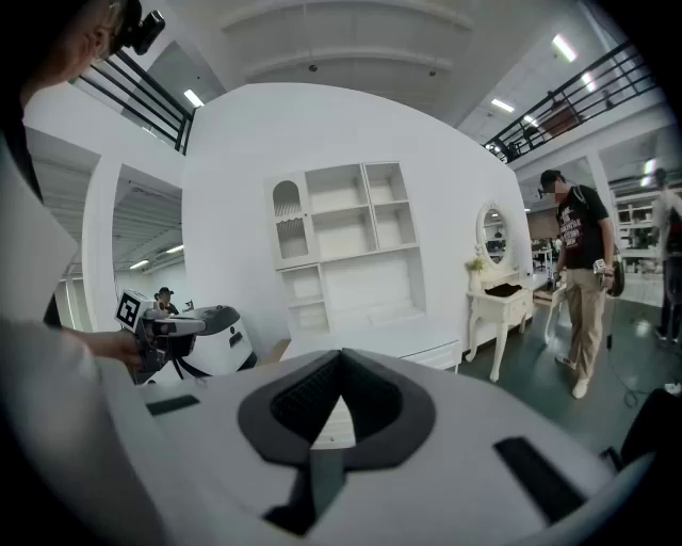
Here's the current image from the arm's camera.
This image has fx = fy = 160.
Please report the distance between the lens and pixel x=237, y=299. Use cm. Approximately 129.1 cm.
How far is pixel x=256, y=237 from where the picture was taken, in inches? Pixel x=256, y=237 sits about 49.1 in away.
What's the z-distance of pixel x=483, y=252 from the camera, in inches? The camera is 48.5 in from pixel x=483, y=252.
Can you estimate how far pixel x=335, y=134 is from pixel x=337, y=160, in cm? approx 28.3 cm
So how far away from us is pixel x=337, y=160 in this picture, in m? Roughly 1.198 m.
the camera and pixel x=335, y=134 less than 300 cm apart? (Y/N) Y
